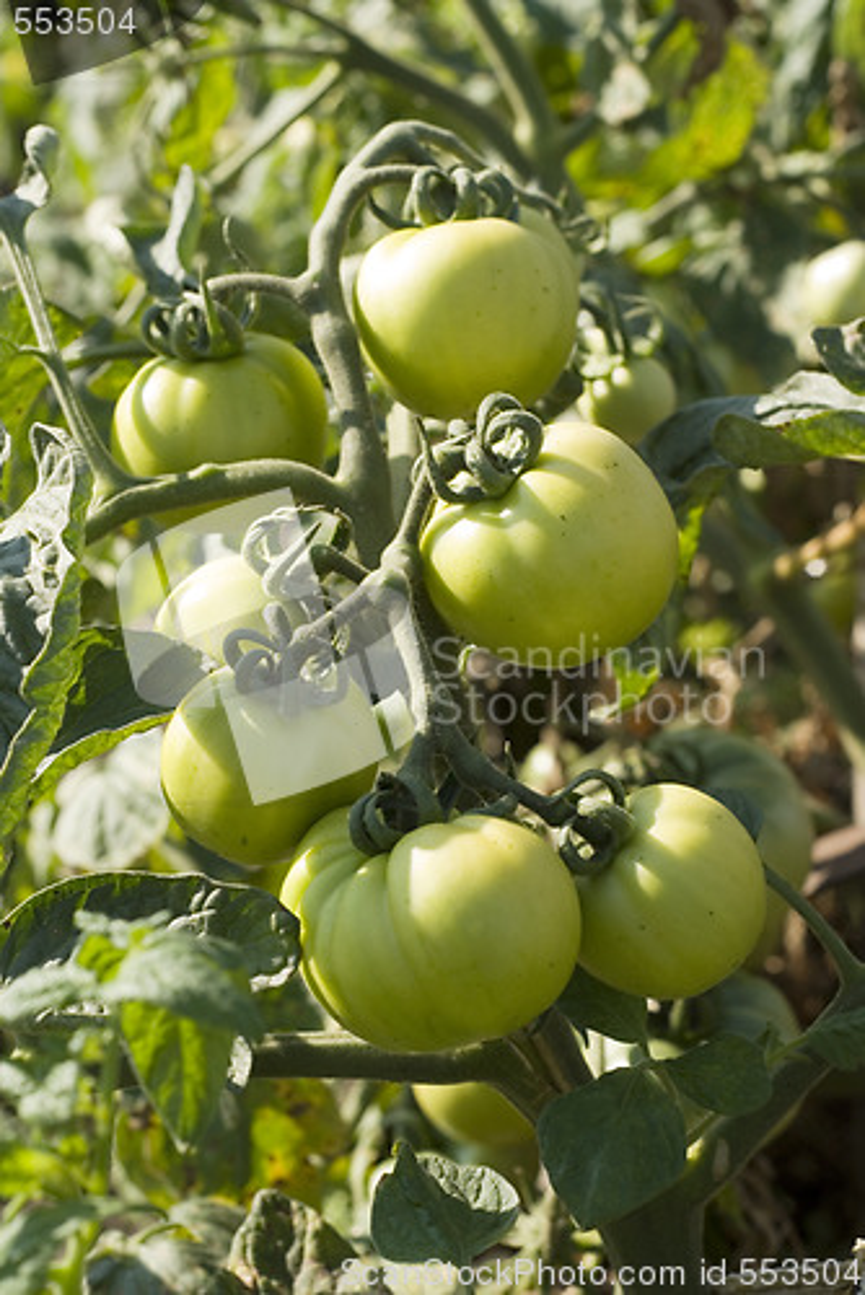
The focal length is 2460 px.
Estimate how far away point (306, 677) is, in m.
0.652
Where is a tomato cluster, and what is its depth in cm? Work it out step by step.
Location: (495, 589)
Endpoints: (394, 239), (495, 1117)
Size in the image = √((495 - 394)² + (1117 - 239)²) = 884 px
True size ≈ 23.2 cm
Depth = focal length · true size / size in the image = 2460 · 23.2 / 884 = 64.6 cm
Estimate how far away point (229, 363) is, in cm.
72.6
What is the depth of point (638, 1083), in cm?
65.7
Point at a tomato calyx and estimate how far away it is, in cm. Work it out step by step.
Location: (485, 451)
Endpoints: (436, 490), (534, 415)
Size in the image = √((534 - 436)² + (490 - 415)²) = 123 px
True size ≈ 3.3 cm
Depth = focal length · true size / size in the image = 2460 · 3.3 / 123 = 66.0 cm
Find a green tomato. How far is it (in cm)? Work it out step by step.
Location: (433, 931)
Endpoints: (301, 925), (578, 936)
Size in the image = √((578 - 301)² + (936 - 925)²) = 277 px
True size ≈ 6.8 cm
Depth = focal length · true size / size in the image = 2460 · 6.8 / 277 = 60.4 cm
